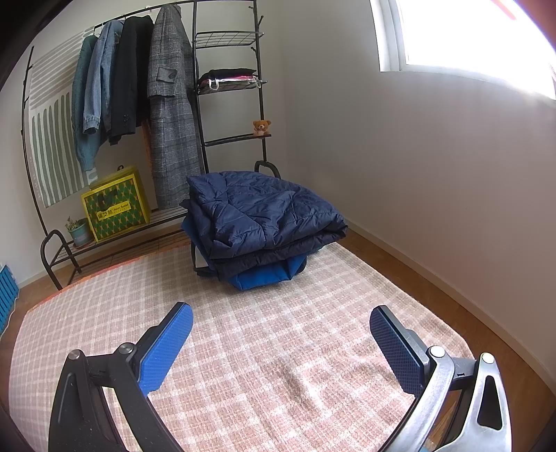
Input: Okay, the wall at (434, 156) versus the bright blue garment at (268, 276): which one's closer to the camera?
Output: The bright blue garment.
Input: How far does point (141, 104) lie from the point of view of this shot? Answer in centimetres.
Output: 60.3 centimetres.
Input: How far away from the viewer does point (422, 95) sit? Answer in centimetres.
Output: 54.9 centimetres.
Input: Based on this photo, what's the distance between the mat at (278, 365) and point (141, 104)? Answer in centimetres.
Output: 97.5 centimetres.
Input: Please tell me the depth of the mat at (278, 365) as seen from the camera. Answer in centimetres.
Output: 26.6 centimetres.
Input: point (327, 311) or point (197, 416) nearer to camera
Output: Point (197, 416).
